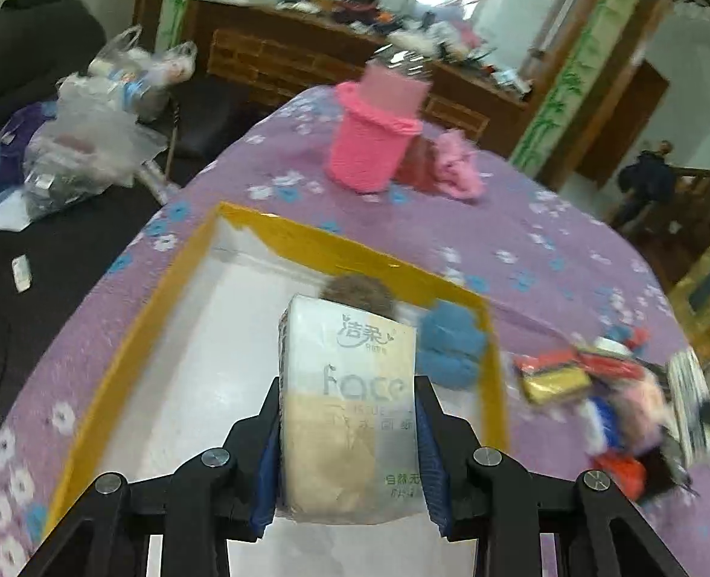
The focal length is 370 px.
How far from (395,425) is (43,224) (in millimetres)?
864

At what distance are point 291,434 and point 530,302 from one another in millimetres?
380

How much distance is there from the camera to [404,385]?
0.109 m

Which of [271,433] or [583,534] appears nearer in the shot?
[583,534]

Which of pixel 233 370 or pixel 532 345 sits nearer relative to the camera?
pixel 233 370

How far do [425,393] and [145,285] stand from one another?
221 millimetres

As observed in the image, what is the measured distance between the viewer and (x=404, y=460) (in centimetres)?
10.0

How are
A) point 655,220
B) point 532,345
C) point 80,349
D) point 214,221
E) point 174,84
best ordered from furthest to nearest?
1. point 655,220
2. point 174,84
3. point 532,345
4. point 214,221
5. point 80,349

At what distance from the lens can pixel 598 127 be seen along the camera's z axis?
1024 millimetres

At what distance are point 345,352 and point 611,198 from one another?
433.8cm

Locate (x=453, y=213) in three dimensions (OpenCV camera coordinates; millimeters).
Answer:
(127, -96, 464)

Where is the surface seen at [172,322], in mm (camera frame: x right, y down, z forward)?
(-119, 22, 223)

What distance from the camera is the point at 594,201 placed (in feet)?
10.822

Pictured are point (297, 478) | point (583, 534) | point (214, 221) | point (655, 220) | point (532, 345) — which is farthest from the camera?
point (655, 220)

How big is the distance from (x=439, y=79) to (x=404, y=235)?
0.882 metres

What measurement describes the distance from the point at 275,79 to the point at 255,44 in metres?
0.147

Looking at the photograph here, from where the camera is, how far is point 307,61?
1012 mm

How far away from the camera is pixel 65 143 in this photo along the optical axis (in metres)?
0.599

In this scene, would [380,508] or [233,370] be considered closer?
[380,508]

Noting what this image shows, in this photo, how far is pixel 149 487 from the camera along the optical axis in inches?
2.59

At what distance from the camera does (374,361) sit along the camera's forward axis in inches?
4.33

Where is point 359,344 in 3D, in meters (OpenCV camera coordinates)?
(0.001, 0.017, 0.112)

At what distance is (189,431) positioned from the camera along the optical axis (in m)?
0.184
